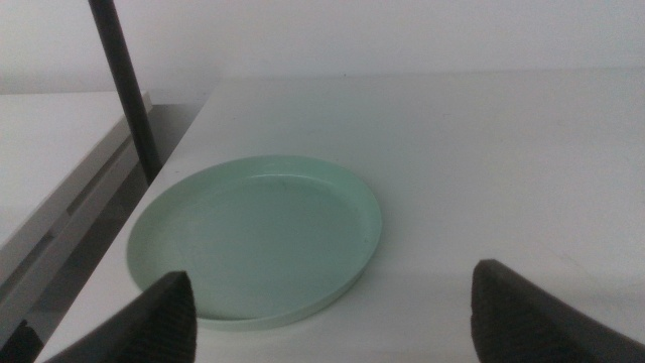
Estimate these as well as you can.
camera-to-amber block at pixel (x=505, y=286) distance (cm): not in view
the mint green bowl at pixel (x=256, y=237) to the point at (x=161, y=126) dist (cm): 39
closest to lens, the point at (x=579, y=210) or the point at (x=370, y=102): point at (x=579, y=210)
